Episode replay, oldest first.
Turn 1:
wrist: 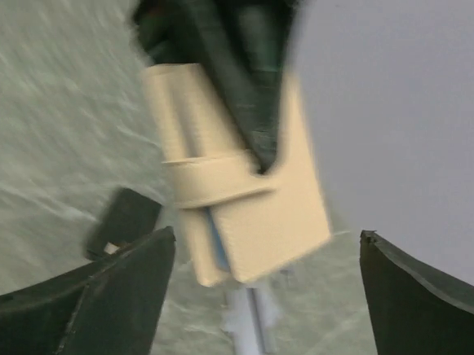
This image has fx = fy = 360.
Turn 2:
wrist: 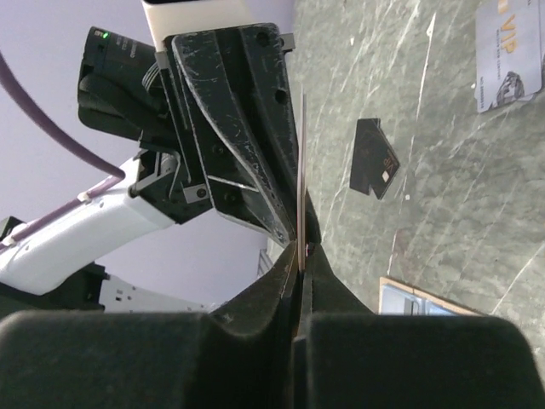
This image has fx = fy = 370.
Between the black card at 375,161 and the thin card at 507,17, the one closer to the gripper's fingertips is the thin card.
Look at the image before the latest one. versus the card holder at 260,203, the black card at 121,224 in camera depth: farther
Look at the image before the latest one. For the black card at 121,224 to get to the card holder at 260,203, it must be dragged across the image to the right.
